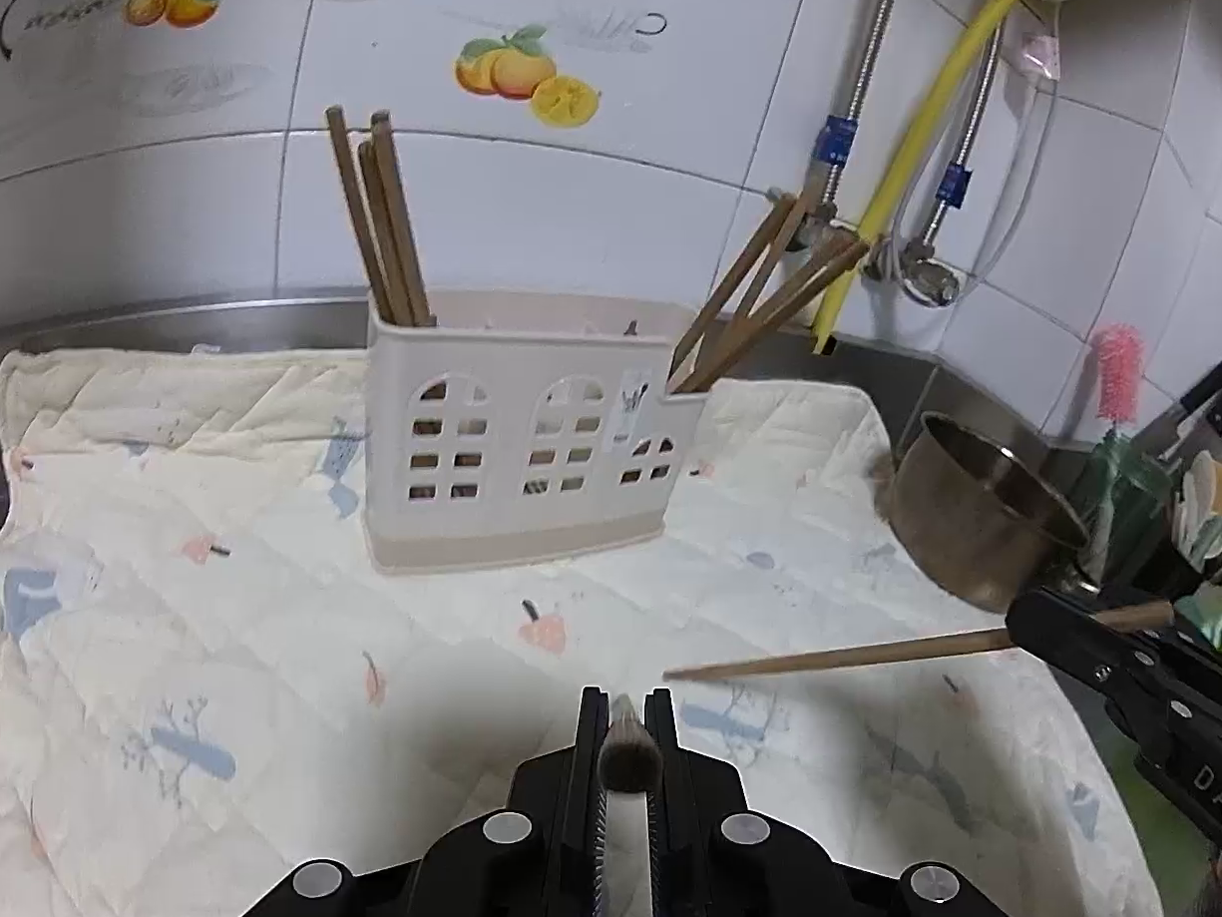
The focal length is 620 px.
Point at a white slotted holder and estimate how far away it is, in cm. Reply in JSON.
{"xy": [524, 427], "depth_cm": 29.9}
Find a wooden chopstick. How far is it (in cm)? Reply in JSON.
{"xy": [335, 112], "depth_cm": 16.5}
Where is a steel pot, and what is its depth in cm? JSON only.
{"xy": [979, 522], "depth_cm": 40.5}
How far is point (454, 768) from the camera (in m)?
0.246
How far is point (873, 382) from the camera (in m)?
0.579
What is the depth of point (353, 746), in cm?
24.0
